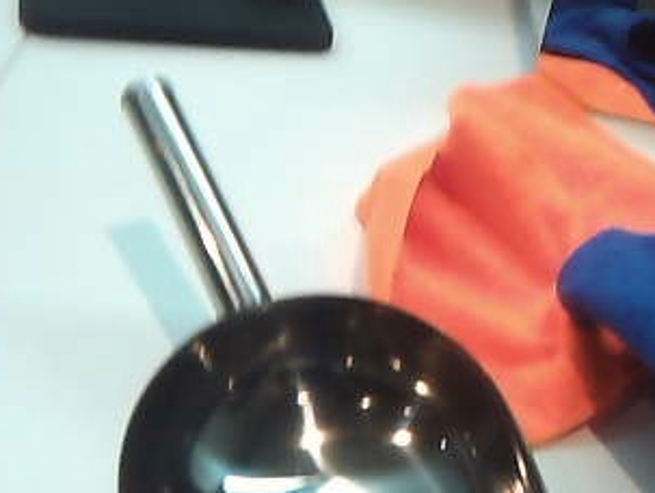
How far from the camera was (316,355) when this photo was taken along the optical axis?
31.6cm

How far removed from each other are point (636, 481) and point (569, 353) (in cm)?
5.4

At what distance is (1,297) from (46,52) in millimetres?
178

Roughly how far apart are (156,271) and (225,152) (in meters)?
0.091

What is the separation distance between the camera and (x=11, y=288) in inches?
15.36

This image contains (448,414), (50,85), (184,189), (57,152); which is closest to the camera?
(448,414)

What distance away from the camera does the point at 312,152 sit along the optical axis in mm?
487

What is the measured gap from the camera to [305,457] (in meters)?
0.304

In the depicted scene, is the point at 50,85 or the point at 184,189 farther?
the point at 50,85

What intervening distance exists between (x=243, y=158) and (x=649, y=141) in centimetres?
23.6

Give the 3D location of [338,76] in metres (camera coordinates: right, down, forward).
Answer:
(0.006, -0.094, 0.547)

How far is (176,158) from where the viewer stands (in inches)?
13.57

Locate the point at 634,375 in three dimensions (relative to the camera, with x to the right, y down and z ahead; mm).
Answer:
(123, 52, 382)

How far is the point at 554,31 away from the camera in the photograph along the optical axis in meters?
0.548

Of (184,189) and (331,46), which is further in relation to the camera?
(331,46)

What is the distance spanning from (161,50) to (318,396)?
282mm

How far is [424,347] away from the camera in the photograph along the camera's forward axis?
0.320 metres

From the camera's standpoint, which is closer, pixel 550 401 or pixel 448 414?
pixel 448 414

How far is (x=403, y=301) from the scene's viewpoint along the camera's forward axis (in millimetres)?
379

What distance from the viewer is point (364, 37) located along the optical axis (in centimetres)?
58.5

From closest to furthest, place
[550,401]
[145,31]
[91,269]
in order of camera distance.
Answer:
1. [550,401]
2. [91,269]
3. [145,31]

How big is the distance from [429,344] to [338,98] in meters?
0.238

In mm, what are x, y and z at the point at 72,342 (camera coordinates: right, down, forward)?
(-90, 35, 373)
